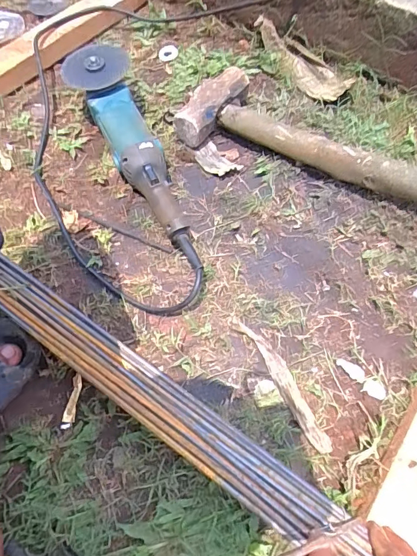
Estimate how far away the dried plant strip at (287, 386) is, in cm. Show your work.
Endpoints: (241, 321), (329, 453)
Real size: about 17.1 cm
Size in pixels = sqrt((329 - 241)^2 + (453 - 321)^2) = 159 px
Focal length: about 400 px
Depth = focal length * real size / size in pixels = 400 * 17.1 / 159 = 43.0 cm
